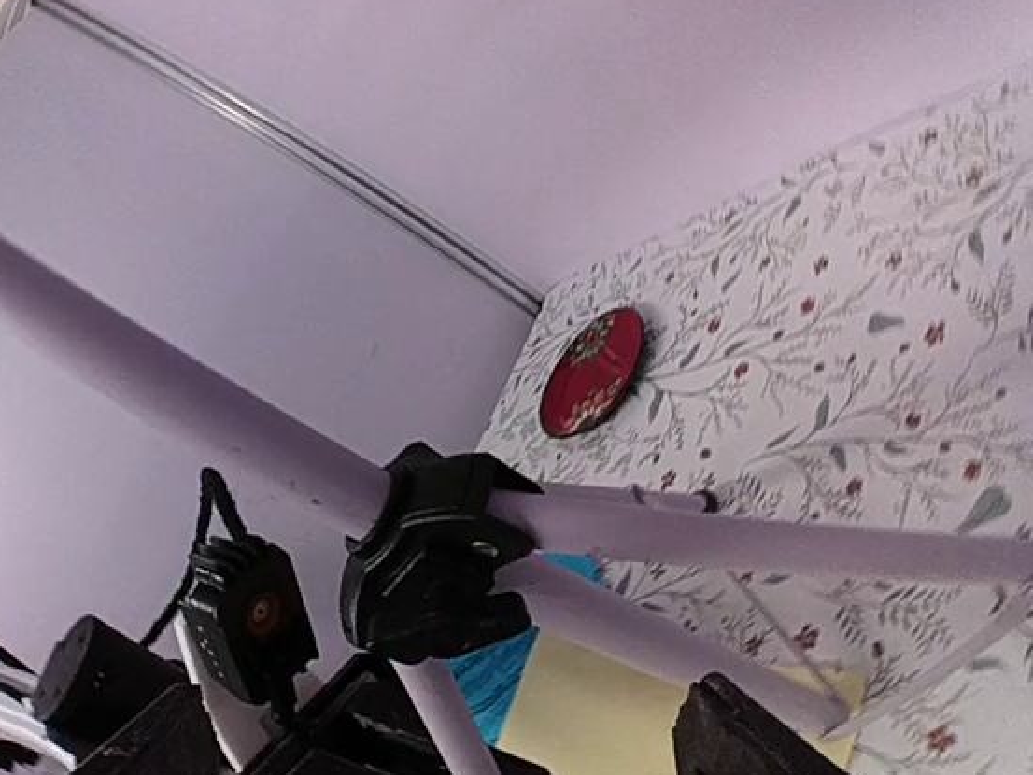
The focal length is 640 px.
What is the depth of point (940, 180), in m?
0.345
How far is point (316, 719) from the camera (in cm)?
21.1
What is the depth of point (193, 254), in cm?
79.7
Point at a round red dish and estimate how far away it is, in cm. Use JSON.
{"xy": [587, 387], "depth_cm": 66.1}
